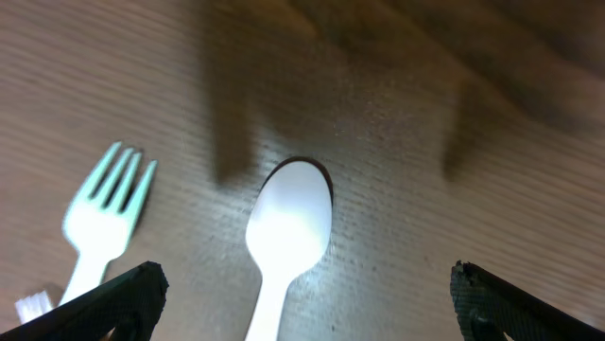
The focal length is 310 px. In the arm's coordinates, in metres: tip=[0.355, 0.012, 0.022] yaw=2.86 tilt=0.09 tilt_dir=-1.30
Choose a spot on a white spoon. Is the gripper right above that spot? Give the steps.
White spoon: at (290, 217)
Where the gripper would land: (306, 234)
Offset right in the picture ≈ -0.006 m
Offset up in the picture ≈ 0.008 m
Picture right, in the arm's axes = (cos(yaw), sin(yaw)) = (cos(2.86), sin(2.86)) = (-0.961, 0.278)
Picture up, in the arm's axes = (-sin(yaw), cos(yaw)) = (-0.278, -0.961)
Move = offset right · picture right + offset up · picture up = -0.006 · (-0.961, 0.278) + 0.008 · (-0.278, -0.961) = (0.004, -0.009) m
Goal = tip + move = (0.355, 0.012) + (0.004, -0.009) = (0.359, 0.003) m
Distance to move = √(0.004² + (-0.009)²) = 0.010 m
Lined up (within 0.02 m)? 0.010 < 0.02, so yes
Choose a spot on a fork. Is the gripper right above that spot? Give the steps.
Fork: at (104, 211)
Where the gripper would land: (306, 234)
Offset right in the picture ≈ -0.080 m
Offset up in the picture ≈ 0.007 m
Picture right, in the arm's axes = (cos(yaw), sin(yaw)) = (cos(2.86), sin(2.86)) = (-0.961, 0.278)
Picture up, in the arm's axes = (-sin(yaw), cos(yaw)) = (-0.278, -0.961)
Move = offset right · picture right + offset up · picture up = -0.080 · (-0.961, 0.278) + 0.007 · (-0.278, -0.961) = (0.075, -0.029) m
Goal = tip + move = (0.355, 0.012) + (0.075, -0.029) = (0.430, -0.017) m
Distance to move = √(0.075² + (-0.029)²) = 0.080 m
Lined up (within 0.02 m)? 0.080 ≥ 0.02, so no
